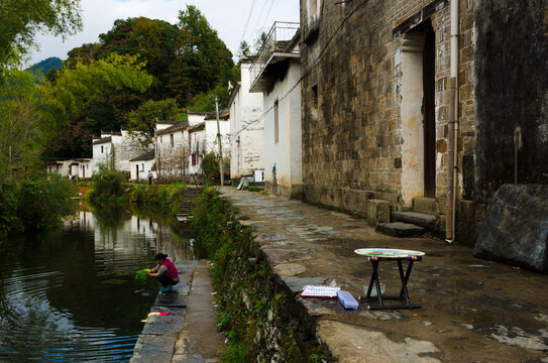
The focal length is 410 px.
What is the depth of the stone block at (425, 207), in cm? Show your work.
Edges: (411, 206), (436, 206)
Real span ≈ 36.9 cm
Span in the image = 436 - 411 = 25 px
Distance = focal length · real span / span in the image = 410 · 36.9 / 25 = 605.2 cm
